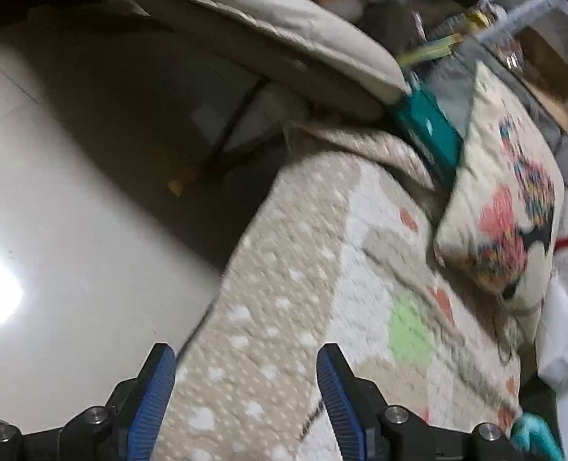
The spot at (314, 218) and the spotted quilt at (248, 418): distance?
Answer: Around 0.205 metres
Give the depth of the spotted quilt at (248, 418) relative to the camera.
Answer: Around 0.193 metres
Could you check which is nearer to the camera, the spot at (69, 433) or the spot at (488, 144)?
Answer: The spot at (69, 433)
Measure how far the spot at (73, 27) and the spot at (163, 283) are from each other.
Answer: Around 0.782 metres
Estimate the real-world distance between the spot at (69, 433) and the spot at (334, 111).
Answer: Around 0.461 metres
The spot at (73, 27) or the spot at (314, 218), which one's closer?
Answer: The spot at (314, 218)
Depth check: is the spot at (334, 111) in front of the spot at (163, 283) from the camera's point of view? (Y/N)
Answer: Y
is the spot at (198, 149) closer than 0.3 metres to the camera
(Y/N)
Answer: N
